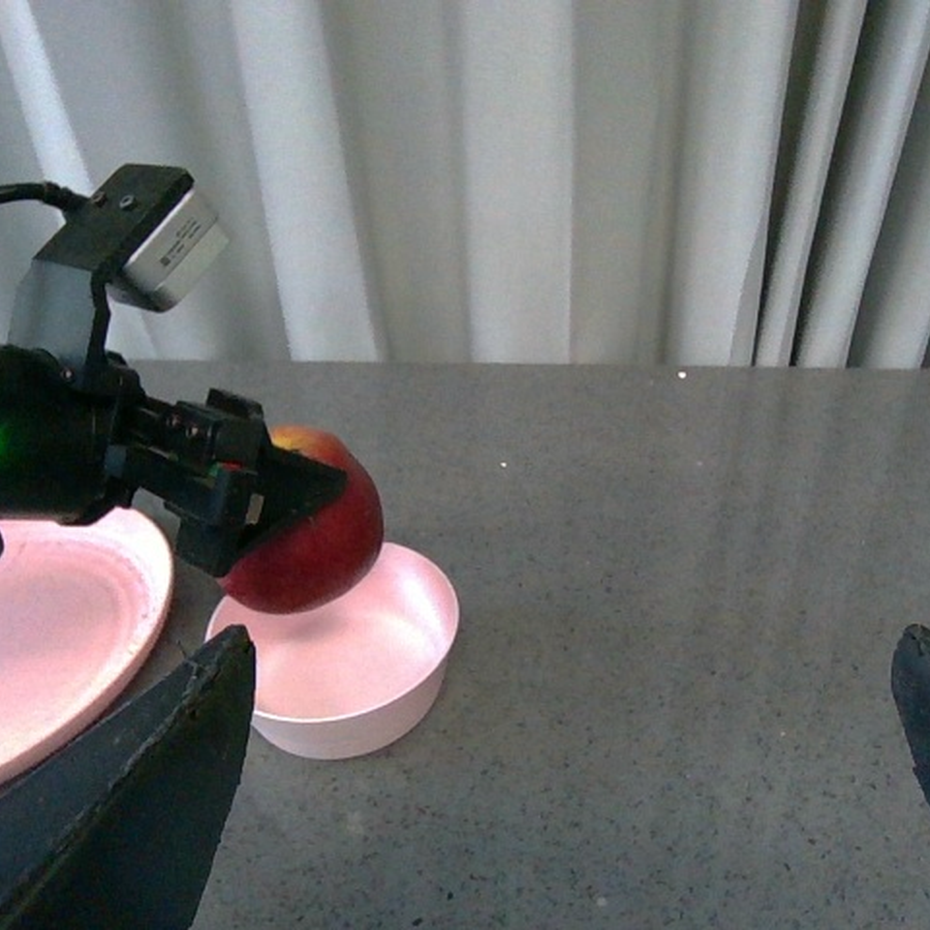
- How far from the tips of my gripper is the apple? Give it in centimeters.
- 24.2 cm
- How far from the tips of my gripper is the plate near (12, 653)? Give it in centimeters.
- 43.0 cm
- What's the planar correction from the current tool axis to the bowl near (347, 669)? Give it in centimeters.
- left 9.5 cm, then down 22.5 cm
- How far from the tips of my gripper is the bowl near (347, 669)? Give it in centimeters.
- 33.3 cm
